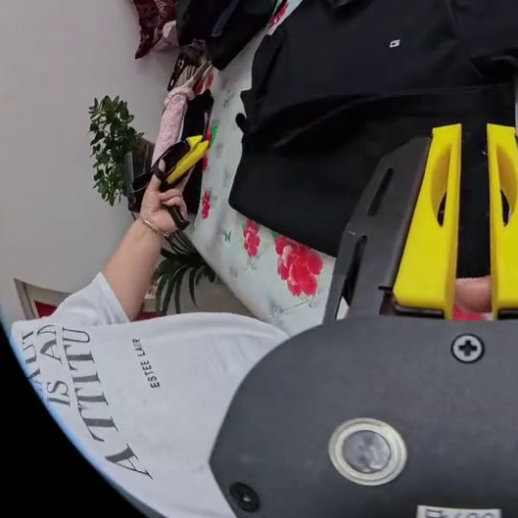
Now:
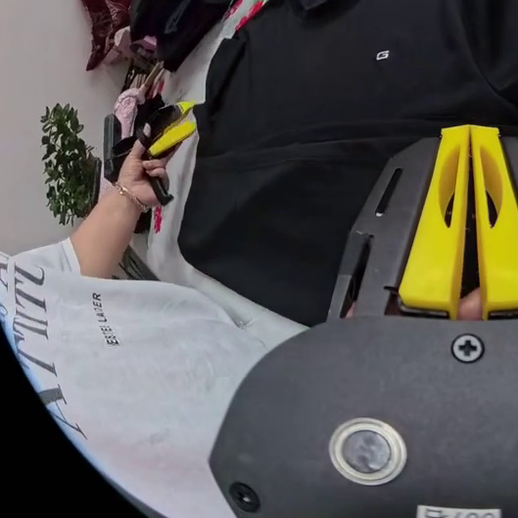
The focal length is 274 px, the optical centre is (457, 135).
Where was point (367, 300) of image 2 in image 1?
on the gripper
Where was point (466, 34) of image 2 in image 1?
[484, 98]
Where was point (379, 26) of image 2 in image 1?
[407, 72]
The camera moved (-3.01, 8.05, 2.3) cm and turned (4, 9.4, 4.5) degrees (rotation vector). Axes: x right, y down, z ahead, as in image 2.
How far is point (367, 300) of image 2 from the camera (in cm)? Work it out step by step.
Same point in image 1: it moves with the camera, so can't triangulate
Depth by eye ~ 5.8 cm
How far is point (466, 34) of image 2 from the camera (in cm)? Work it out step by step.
Same point in image 1: (484, 98)
Lens distortion: small
Corrected for the turn = (484, 98) rotated by (-4, -9.4, -4.5) degrees = (437, 117)
Disparity in y = 117 - 34 = 83 px
Pixels from centre = 117 - 135 = -18 px
Depth = (focal length * move down - pixels from centre * move ahead) / disparity = (274 * 8.05 - (-18) * 2.3) / 83 = (2205.7 - (-41.4)) / 83 = 2247.1 / 83 = 27.1 cm
